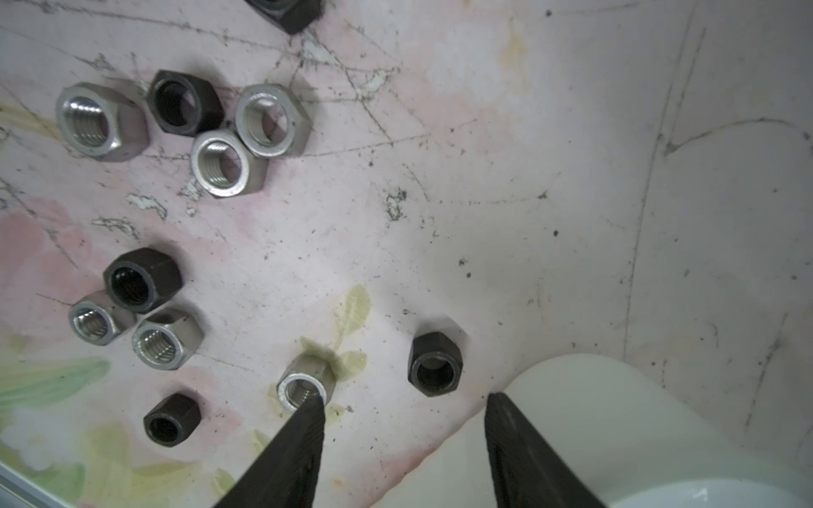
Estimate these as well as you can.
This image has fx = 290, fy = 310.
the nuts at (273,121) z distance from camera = 4.5 inches.
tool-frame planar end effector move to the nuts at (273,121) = Left: 2.1 inches, then up: 3.2 inches.
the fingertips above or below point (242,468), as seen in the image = Above.
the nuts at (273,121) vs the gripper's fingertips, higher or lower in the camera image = Higher.
